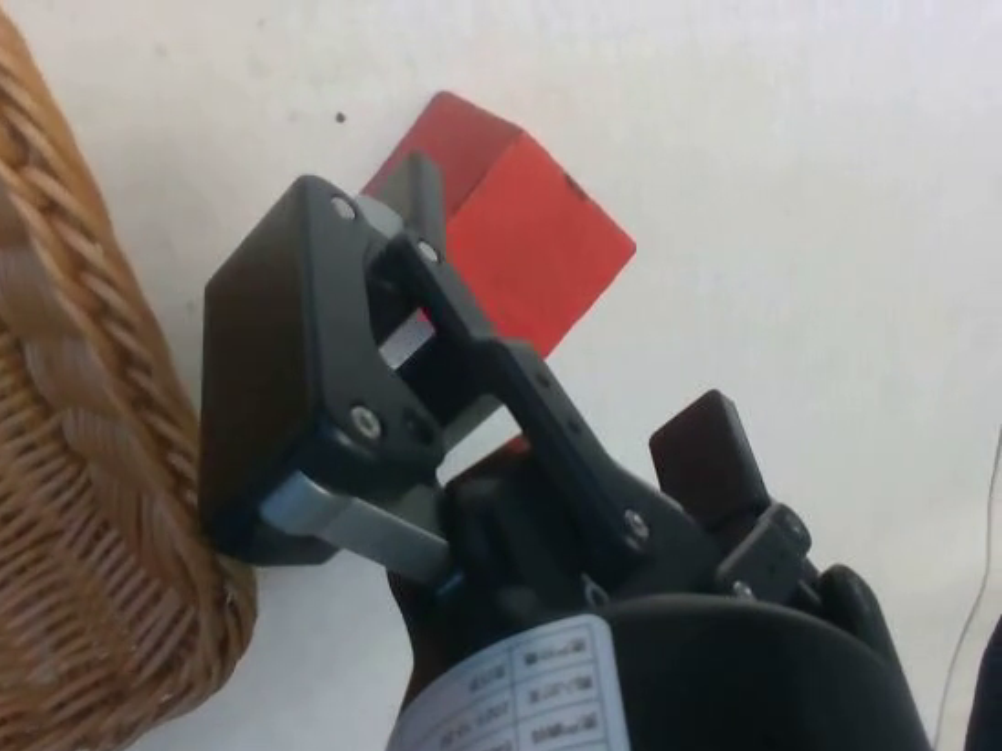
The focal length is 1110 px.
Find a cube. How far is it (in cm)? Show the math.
Location: (518, 227)
Opposite edges: (409, 128), (589, 307)
Span in the image = √((589 − 409)² + (307 − 128)²) = 254 px
True span ≈ 6.7 cm
Distance from the camera = focal length × true span ÷ span in the image = 1110 × 6.7 ÷ 254 = 29.3 cm
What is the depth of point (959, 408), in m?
0.43
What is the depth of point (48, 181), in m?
0.21
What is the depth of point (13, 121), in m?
0.20
